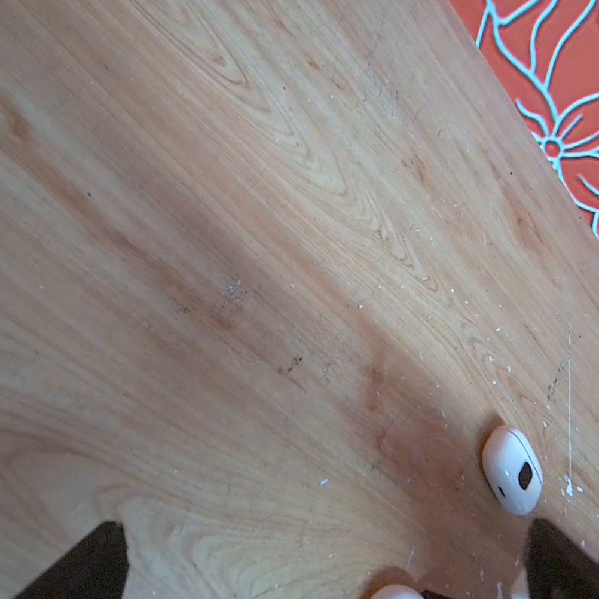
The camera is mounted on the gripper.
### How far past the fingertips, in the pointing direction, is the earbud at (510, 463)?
6 in in the pointing direction.

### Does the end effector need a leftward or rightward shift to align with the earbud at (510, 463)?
Right, judging by the image.

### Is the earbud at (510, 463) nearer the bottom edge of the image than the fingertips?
No.

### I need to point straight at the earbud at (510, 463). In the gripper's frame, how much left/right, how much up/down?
Move 5 in to the right and 5 in down.

